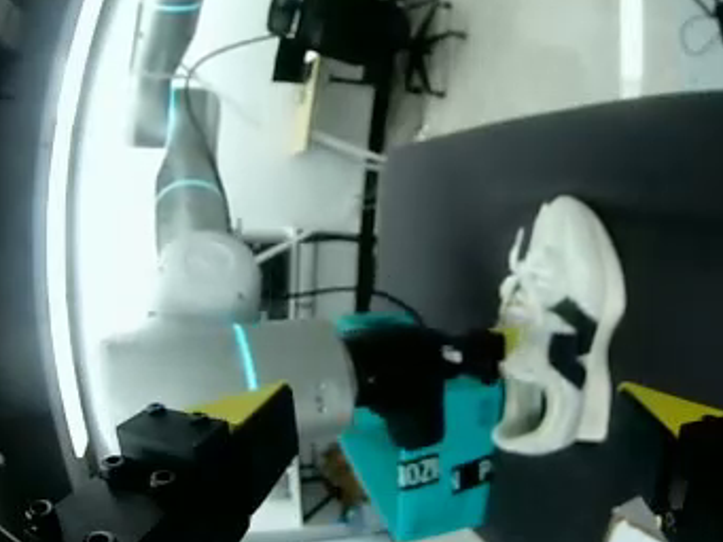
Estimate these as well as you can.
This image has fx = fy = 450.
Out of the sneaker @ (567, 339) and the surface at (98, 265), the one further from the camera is the surface at (98, 265).
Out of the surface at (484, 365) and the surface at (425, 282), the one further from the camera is the surface at (425, 282).
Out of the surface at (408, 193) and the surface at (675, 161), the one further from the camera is the surface at (408, 193).
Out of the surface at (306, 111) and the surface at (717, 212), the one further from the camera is the surface at (306, 111).
